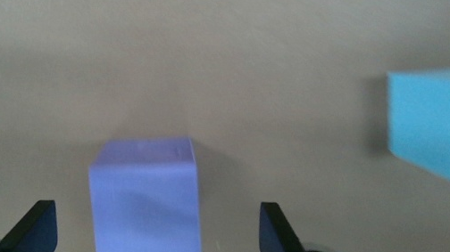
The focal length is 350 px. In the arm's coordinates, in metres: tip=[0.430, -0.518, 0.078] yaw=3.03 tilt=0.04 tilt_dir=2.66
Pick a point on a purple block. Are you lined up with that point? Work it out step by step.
Purple block: at (144, 187)
Spot straight below the gripper: (159, 197)
Offset right in the picture: about -0.009 m
Offset up in the picture: about 0.006 m
Picture right, in the arm's axes = (cos(yaw), sin(yaw)) = (cos(3.03), sin(3.03)) = (-0.994, 0.111)
Picture up, in the arm's axes = (-sin(yaw), cos(yaw)) = (-0.111, -0.994)
Move = offset right * picture right + offset up * picture up = -0.009 * (-0.994, 0.111) + 0.006 * (-0.111, -0.994) = (0.008, -0.007) m
Goal = tip + move = (0.430, -0.518) + (0.008, -0.007) = (0.438, -0.525) m
Length of the move = sqrt(0.008^2 + (-0.007)^2) = 0.011 m
Lined up (within 0.02 m)? 0.011 < 0.02, so yes
